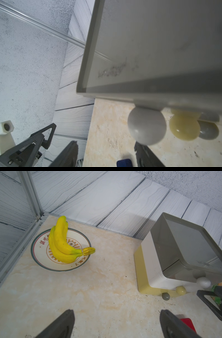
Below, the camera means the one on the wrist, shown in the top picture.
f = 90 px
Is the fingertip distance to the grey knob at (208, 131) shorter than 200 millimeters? yep
